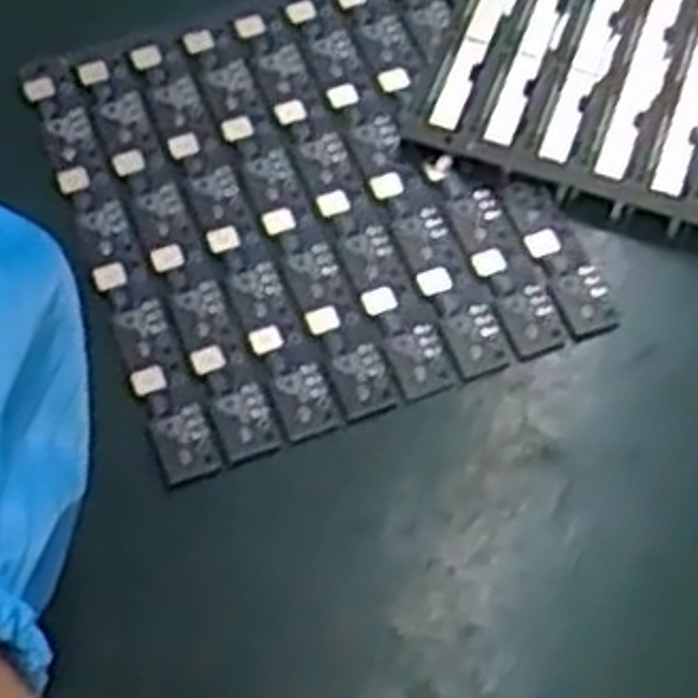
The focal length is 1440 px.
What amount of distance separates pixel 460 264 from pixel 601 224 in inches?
1.26

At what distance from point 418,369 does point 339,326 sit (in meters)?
0.018

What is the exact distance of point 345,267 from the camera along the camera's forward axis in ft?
0.970

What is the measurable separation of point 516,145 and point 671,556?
92 mm

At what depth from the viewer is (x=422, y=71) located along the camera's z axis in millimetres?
315

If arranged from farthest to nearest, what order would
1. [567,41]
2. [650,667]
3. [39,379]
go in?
[567,41], [650,667], [39,379]

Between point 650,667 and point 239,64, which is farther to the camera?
point 239,64

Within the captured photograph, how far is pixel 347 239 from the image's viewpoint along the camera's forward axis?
0.978 feet

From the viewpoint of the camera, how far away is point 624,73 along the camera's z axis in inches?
12.25

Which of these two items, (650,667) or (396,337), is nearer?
(650,667)

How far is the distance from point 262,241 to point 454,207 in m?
0.041

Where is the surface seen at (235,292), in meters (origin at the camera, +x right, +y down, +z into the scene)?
(-0.023, -0.011, 0.293)

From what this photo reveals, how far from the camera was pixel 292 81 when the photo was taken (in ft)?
1.033

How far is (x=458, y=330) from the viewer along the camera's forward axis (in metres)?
0.288

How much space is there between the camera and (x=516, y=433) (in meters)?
0.280

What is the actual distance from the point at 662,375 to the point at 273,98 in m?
0.103

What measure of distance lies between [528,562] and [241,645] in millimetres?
55

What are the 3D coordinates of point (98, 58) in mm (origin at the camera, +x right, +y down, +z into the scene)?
(-55, -64, 317)

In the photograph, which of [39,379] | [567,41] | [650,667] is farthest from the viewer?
[567,41]

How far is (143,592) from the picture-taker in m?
0.264

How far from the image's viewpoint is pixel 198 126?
310 millimetres

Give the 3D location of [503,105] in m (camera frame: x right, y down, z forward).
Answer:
(0.033, -0.052, 0.308)

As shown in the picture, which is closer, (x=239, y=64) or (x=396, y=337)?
(x=396, y=337)
